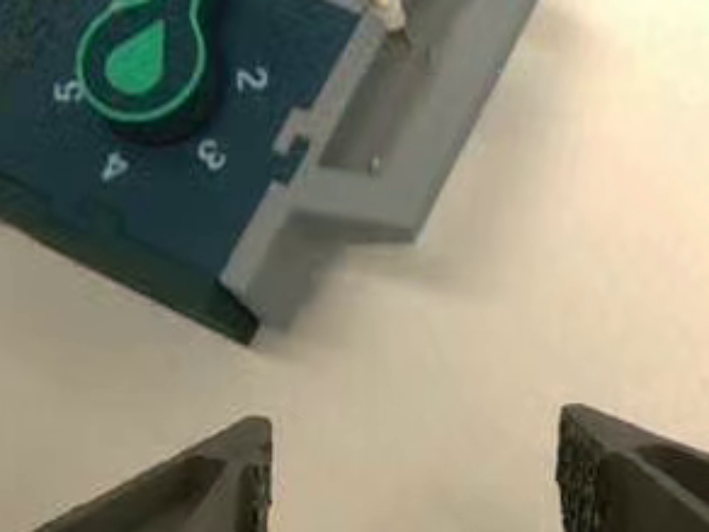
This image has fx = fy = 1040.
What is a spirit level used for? A spirit level is used to check whether a surface is perfectly horizontal or vertical.
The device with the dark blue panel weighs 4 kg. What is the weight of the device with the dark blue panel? The device weighs 4 kg.
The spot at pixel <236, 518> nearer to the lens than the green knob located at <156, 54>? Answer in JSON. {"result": true}
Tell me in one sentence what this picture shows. A robot gripper's dark fingers are over a pale surface, near the corner of a grey-edged device with a dark blue numbered panel and a green-marked dial.
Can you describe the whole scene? A device with a dark blue panel and a grey edge sits at an angle on a pale, plain surface. Its panel has white numbers around a dark dial marked in green, and a recess runs along the grey edge. Two dark gripper fingers reach in from the bottom of the view.
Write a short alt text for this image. Corner of a blue and grey device with a green-marked dial, seen from a gripper's camera.
